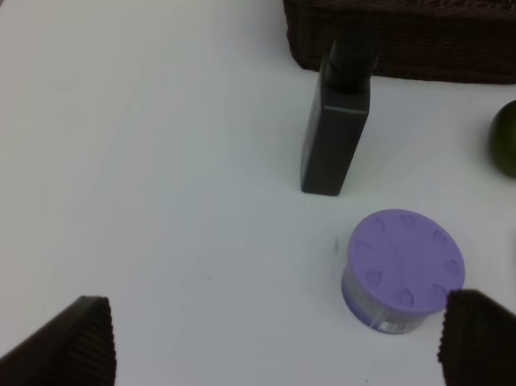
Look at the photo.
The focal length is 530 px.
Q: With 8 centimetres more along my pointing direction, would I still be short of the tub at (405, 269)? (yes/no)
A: Yes.
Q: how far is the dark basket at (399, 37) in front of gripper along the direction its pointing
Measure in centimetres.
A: Around 38.3 centimetres forward.
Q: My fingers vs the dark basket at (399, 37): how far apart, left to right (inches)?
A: Maybe 4.7 inches to the right.
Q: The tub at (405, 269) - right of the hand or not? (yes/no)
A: Yes.
